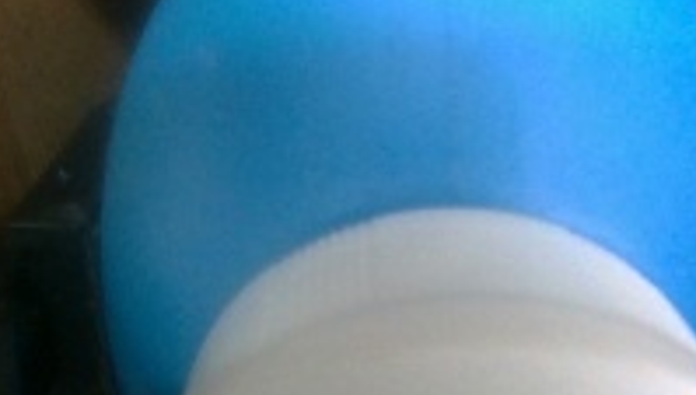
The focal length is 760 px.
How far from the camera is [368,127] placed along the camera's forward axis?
68 mm

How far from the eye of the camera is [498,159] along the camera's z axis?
0.069 m

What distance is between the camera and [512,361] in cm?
5.2

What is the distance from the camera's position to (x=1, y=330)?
0.227 ft

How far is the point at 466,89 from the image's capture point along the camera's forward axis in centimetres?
6.8

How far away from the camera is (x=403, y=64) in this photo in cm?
6.8

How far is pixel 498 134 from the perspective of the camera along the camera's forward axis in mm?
69

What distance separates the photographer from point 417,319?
2.18 inches
